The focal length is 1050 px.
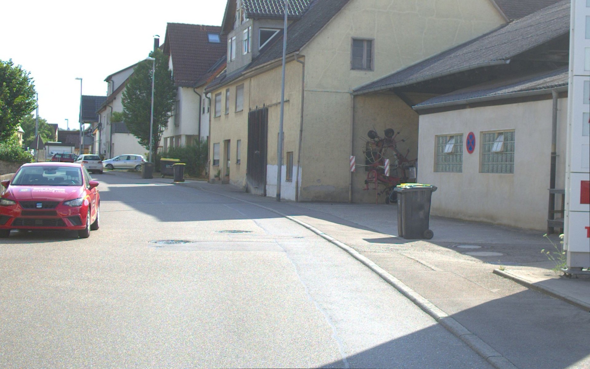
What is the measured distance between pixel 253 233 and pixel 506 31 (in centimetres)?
2150

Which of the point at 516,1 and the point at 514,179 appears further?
the point at 516,1

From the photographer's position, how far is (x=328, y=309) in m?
10.9

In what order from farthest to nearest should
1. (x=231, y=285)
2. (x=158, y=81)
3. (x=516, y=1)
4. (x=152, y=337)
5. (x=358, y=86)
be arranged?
(x=158, y=81) > (x=516, y=1) > (x=358, y=86) > (x=231, y=285) > (x=152, y=337)

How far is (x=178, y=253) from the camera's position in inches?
677

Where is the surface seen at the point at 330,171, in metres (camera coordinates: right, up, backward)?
(1.43, 0.35, -40.46)

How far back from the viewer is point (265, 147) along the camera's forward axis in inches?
1886

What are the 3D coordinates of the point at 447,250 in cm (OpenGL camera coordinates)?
(278, -124, -1886)

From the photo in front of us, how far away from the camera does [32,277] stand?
13.6 meters

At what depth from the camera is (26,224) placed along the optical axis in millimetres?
19581

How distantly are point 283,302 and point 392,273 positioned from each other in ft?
10.2

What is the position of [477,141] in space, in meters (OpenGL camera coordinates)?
(4.79, 1.00, -27.28)

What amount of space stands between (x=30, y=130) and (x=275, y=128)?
14530 mm

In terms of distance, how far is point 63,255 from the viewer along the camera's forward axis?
656 inches

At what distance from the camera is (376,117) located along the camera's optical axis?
40.8 meters

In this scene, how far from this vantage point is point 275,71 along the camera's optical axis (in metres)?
46.7

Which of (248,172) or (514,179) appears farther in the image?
(248,172)

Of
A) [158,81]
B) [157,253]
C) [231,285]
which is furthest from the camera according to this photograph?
[158,81]

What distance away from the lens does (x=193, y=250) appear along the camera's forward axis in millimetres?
17938

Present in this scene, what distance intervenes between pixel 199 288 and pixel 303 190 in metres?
28.7

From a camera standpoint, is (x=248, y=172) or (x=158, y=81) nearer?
(x=248, y=172)

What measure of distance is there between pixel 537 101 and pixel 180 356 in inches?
687

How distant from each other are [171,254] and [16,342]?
853 centimetres
